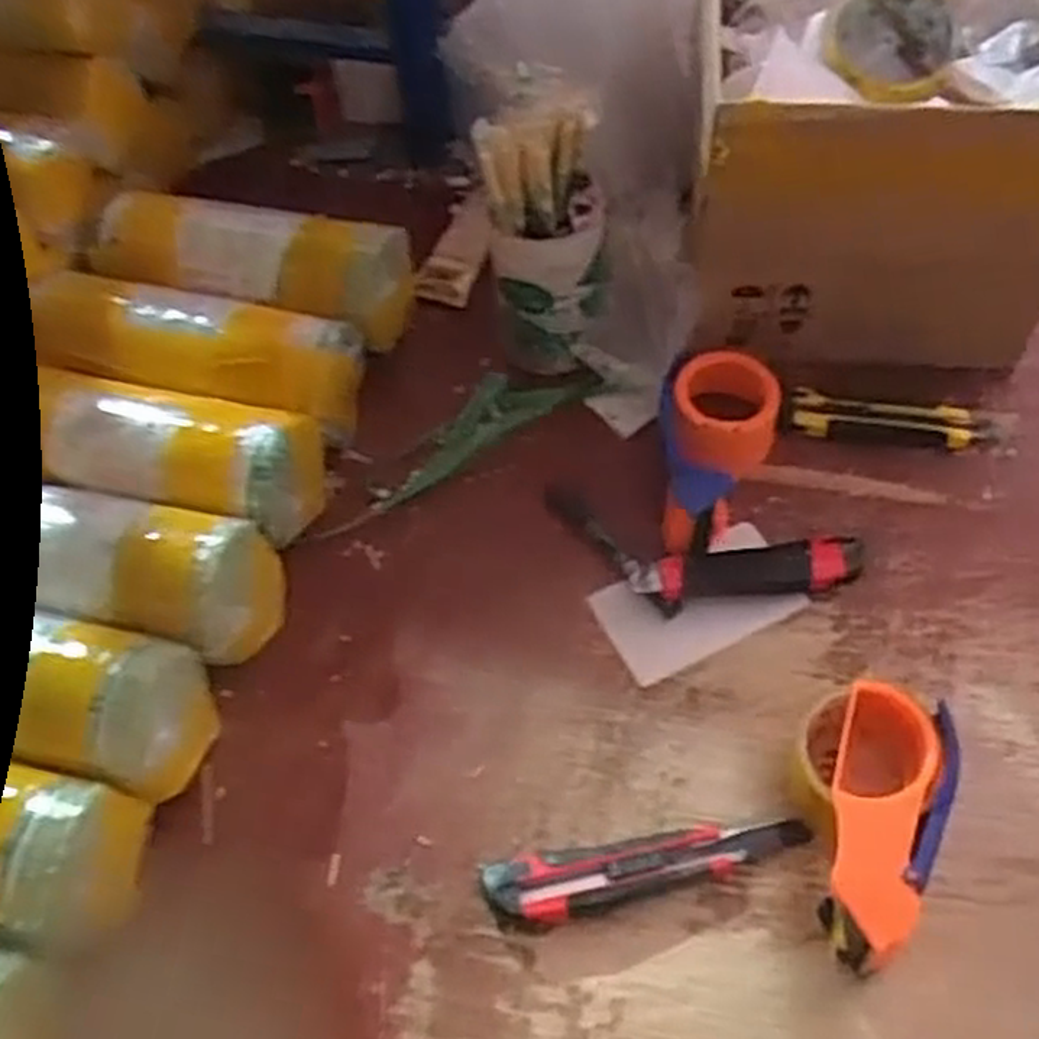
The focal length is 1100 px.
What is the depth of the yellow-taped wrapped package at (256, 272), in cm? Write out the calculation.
Edge pixels: (103, 211), (413, 298)
Real size parallel to the image plane ≈ 25.6 cm
Size in the image = √((413 − 103)² + (298 − 211)²) = 322 px
Depth = focal length × real size / size in the image = 1100 × 25.6 / 322 = 87.5 cm
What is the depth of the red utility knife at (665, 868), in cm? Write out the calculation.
Edge pixels: (482, 895), (810, 839)
Real size parallel to the image plane ≈ 19.3 cm
Size in the image = √((810 − 482)² + (895 − 839)²) = 333 px
Depth = focal length × real size / size in the image = 1100 × 19.3 / 333 = 63.8 cm
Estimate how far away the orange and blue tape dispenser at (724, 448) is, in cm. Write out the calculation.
Edge pixels: (714, 350), (717, 538)
Real size parallel to the image plane ≈ 13.2 cm
Size in the image = √((717 − 714)² + (538 − 350)²) = 188 px
Depth = focal length × real size / size in the image = 1100 × 13.2 / 188 = 77.2 cm
